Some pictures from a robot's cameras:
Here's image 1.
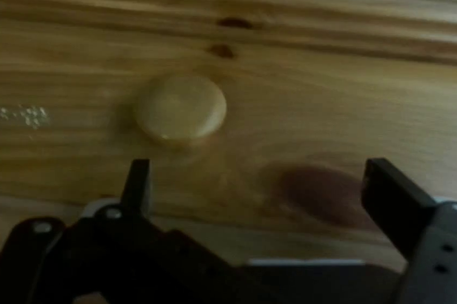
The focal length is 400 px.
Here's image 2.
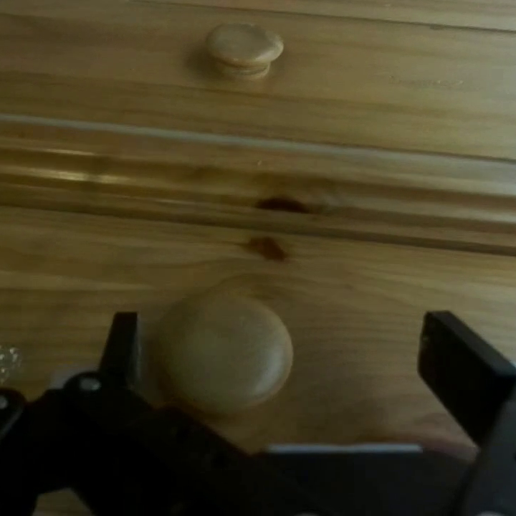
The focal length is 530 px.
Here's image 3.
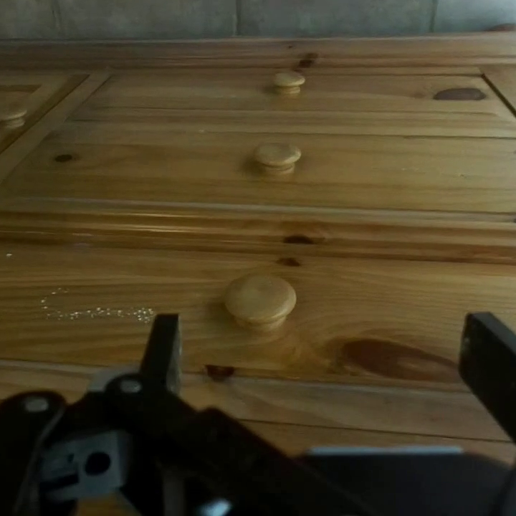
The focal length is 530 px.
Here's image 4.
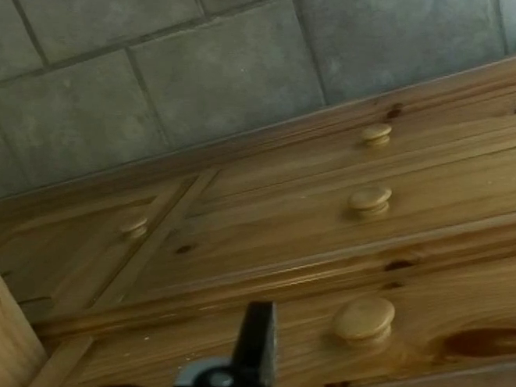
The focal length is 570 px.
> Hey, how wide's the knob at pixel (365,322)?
4.4 centimeters
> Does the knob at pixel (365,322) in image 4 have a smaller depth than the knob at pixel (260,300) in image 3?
No
